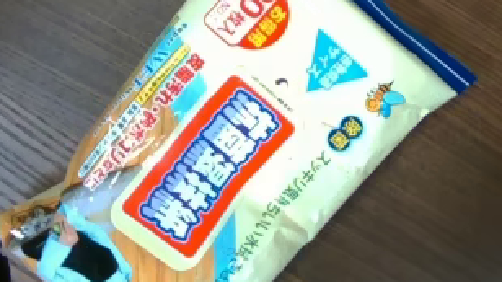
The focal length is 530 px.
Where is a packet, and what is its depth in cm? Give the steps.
Pixel: (284, 82)
Edges: (136, 68), (317, 232)
Span in pixels = √((317 - 136)² + (232 - 68)²) = 244 px
Real span ≈ 12.1 cm
Depth = focal length · real span / span in pixels = 530 · 12.1 / 244 = 26.3 cm
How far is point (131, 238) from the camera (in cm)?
24.8
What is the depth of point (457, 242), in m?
0.291
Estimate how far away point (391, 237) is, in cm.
29.2
